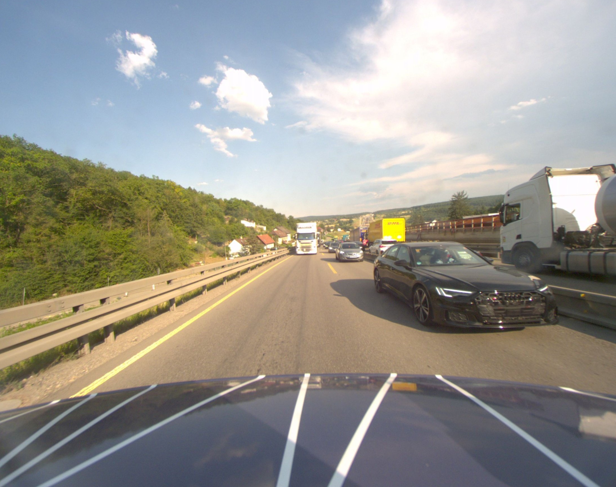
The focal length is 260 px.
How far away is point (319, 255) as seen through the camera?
29176 mm

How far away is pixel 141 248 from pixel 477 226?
5833cm

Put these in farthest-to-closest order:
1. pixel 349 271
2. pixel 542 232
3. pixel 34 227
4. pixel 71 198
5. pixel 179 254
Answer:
pixel 179 254 → pixel 71 198 → pixel 34 227 → pixel 349 271 → pixel 542 232

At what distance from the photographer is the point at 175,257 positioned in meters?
58.6

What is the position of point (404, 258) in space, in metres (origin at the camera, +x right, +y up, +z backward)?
(2.23, -0.36, -5.89)

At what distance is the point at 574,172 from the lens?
9.45 meters

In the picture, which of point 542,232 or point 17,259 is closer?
point 542,232

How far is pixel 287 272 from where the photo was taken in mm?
14305

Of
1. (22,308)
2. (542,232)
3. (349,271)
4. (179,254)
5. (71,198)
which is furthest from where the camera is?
(179,254)

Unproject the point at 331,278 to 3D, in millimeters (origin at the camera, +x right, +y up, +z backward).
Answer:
(1047, -1586, -11329)

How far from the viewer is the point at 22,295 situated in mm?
36243

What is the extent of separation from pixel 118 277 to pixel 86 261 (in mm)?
6102

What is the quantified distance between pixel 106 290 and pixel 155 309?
53.7 meters

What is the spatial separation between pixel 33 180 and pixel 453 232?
69.8m

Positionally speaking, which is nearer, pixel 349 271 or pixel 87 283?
pixel 349 271

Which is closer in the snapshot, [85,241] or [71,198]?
[85,241]

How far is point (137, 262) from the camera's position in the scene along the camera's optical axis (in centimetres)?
5127

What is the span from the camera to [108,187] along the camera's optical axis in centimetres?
5481

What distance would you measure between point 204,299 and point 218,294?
0.56 metres

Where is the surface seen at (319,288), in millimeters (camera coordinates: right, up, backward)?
(433, -1630, -9222)

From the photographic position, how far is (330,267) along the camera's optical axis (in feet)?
52.4

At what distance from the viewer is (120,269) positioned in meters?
47.9

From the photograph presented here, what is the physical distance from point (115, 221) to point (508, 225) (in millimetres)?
72327
